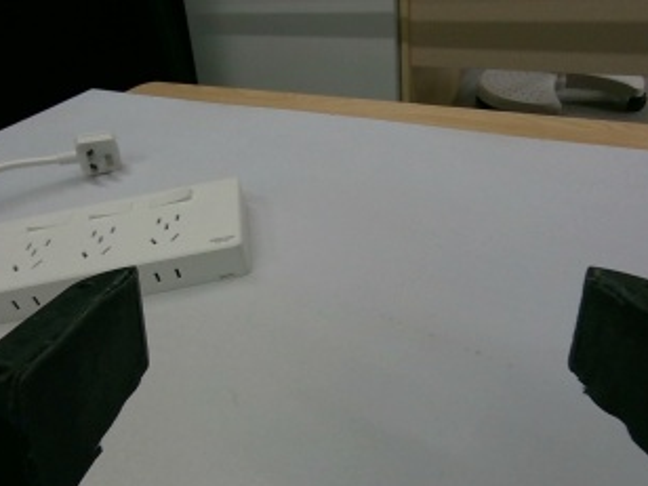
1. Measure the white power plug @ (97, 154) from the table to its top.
3.5 cm.
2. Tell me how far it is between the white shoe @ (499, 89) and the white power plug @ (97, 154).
169.0 cm.
